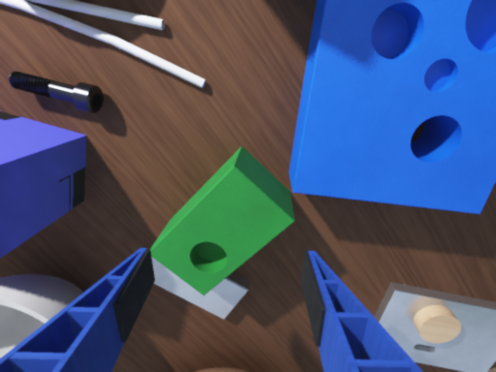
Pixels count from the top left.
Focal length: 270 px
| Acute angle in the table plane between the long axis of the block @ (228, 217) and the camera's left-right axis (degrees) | 47° |
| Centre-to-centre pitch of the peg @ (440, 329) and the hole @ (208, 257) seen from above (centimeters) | 16.8 cm |
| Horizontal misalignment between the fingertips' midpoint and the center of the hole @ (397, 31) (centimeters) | 11.3 cm |
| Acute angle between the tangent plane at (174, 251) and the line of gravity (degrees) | 90° |
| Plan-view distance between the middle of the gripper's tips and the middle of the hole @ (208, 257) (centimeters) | 2.5 cm |
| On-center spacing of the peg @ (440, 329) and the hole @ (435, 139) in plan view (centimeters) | 14.3 cm |
